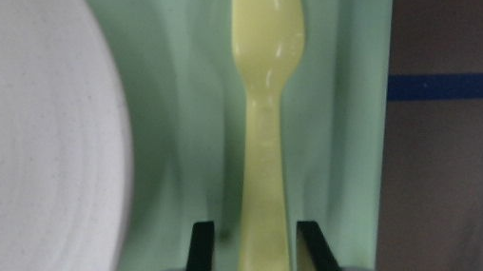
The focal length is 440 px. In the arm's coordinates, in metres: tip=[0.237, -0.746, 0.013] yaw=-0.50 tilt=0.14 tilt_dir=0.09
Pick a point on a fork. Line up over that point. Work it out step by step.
Fork: at (268, 27)
Where the gripper would land: (252, 243)
Offset right in the image ≈ 0.007 m
Offset up in the image ≈ 0.081 m
Image right, in the arm's axes = (cos(yaw), sin(yaw)) = (cos(-0.50), sin(-0.50)) = (0.878, -0.479)
Image up, in the arm's axes = (-sin(yaw), cos(yaw)) = (0.479, 0.878)
Move = offset right * image right + offset up * image up = 0.007 * (0.878, -0.479) + 0.081 * (0.479, 0.878) = (0.045, 0.068) m
Target = tip + move = (0.237, -0.746) + (0.045, 0.068) = (0.282, -0.678) m
Length of the move = sqrt(0.045^2 + 0.068^2) = 0.082 m
Lined up before the move (within 0.02 m)? 0.082 >= 0.02, so no
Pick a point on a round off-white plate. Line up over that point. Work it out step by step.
Round off-white plate: at (25, 150)
Where the gripper would land: (252, 243)
Offset right in the image ≈ -0.080 m
Offset up in the image ≈ 0.038 m
Image right, in the arm's axes = (cos(yaw), sin(yaw)) = (cos(-0.50), sin(-0.50)) = (0.878, -0.479)
Image up, in the arm's axes = (-sin(yaw), cos(yaw)) = (0.479, 0.878)
Move = offset right * image right + offset up * image up = -0.080 * (0.878, -0.479) + 0.038 * (0.479, 0.878) = (-0.052, 0.072) m
Target = tip + move = (0.237, -0.746) + (-0.052, 0.072) = (0.185, -0.674) m
Length of the move = sqrt((-0.052)^2 + 0.072^2) = 0.089 m
Lined up before the move (within 0.02 m)? 0.089 >= 0.02, so no
